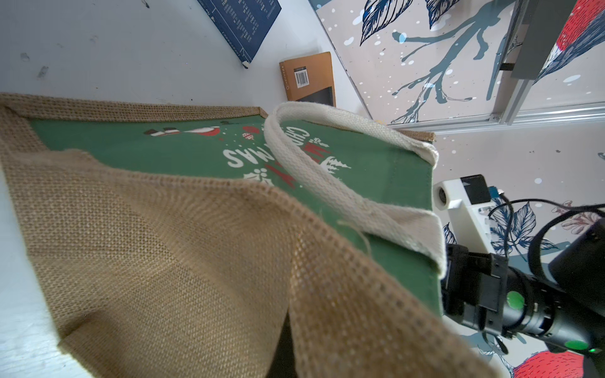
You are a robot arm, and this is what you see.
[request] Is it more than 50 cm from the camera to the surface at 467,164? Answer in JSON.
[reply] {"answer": true}
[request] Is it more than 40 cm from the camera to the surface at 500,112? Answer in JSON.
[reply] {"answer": true}
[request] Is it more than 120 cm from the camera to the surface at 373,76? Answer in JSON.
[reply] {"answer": false}
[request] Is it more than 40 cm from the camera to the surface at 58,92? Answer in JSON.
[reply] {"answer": false}
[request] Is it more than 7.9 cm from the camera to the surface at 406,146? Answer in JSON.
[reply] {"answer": true}
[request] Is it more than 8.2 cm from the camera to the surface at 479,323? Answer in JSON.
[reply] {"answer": true}
